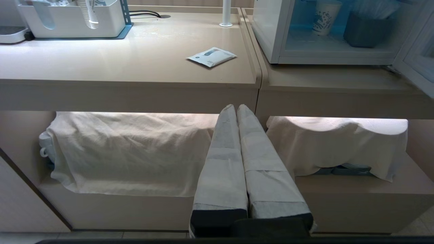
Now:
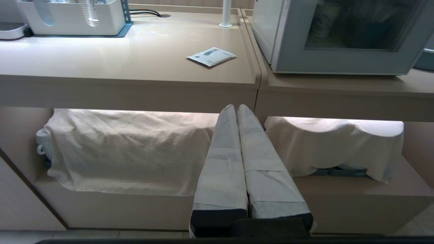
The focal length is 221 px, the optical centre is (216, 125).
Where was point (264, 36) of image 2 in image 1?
[264, 35]
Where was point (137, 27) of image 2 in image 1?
[137, 29]
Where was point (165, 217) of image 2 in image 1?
[169, 218]
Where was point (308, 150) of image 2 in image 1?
[311, 150]
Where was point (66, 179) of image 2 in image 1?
[69, 181]
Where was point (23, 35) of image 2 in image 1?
[24, 39]
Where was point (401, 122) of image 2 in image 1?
[405, 120]
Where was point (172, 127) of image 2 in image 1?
[173, 128]
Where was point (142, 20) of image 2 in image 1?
[143, 22]
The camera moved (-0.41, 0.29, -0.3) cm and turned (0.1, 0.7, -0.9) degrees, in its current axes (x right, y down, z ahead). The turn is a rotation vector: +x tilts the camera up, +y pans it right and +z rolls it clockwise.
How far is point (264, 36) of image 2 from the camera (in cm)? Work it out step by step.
In image 1: (264, 35)
Lens distortion: small
With the camera's turn undone = (264, 35) rotated by (-0.1, -0.7, 0.9) degrees = (263, 36)
Disparity in x = 263 − 264 = -1 px, too small to triangulate
Depth ≈ 67.7 cm
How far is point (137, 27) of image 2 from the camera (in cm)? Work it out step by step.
In image 1: (137, 29)
Lens distortion: small
With the camera's turn undone = (137, 29) rotated by (-0.1, -0.7, 0.9) degrees = (136, 28)
Disparity in x = 136 − 137 = -1 px, too small to triangulate
Depth ≈ 86.4 cm
